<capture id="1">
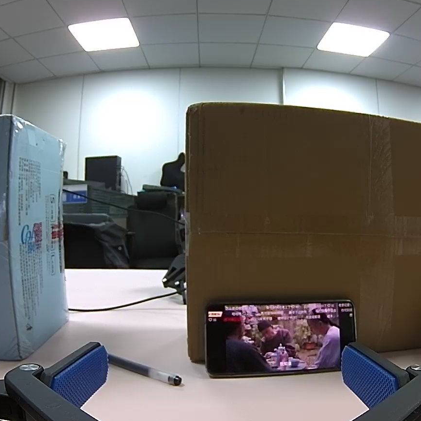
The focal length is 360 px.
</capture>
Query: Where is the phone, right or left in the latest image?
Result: right
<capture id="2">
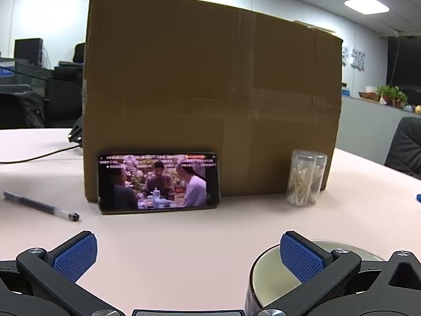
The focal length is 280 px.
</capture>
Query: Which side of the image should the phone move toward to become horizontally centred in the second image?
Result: right
